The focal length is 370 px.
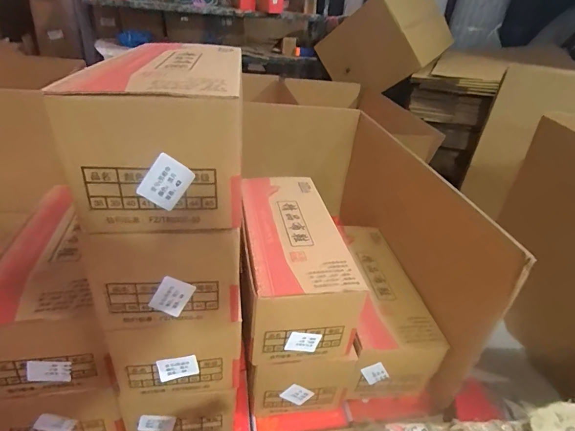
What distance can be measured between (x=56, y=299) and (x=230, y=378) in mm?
201

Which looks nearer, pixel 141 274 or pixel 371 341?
pixel 141 274

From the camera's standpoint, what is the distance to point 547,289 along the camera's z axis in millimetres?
1026

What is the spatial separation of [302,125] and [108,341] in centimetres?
62.6

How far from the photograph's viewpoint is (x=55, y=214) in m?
0.501

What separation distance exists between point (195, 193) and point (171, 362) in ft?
0.663

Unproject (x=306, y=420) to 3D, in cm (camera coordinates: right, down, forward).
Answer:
(2.7, 29.1, 52.2)

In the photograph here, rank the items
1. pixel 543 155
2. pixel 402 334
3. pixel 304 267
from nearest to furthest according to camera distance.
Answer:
pixel 304 267 → pixel 402 334 → pixel 543 155

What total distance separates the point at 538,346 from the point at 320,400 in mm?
824

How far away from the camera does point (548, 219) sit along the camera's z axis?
1029mm

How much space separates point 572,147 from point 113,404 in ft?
3.785

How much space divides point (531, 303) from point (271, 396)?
2.998 feet

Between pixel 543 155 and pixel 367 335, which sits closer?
pixel 367 335

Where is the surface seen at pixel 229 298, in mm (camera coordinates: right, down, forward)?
(-56, 80, 354)

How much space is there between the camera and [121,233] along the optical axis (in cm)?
30.2

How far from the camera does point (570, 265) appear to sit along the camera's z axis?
0.996 m

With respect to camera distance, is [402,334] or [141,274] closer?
[141,274]

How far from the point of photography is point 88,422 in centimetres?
43.8

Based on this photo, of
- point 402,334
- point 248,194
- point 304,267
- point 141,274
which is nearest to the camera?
point 141,274

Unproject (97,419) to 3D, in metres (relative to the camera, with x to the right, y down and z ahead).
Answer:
(-0.226, 0.243, 0.439)

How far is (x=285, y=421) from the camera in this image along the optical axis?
51.4 cm

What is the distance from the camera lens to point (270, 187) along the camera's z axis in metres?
0.630

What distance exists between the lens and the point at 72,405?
0.419 meters
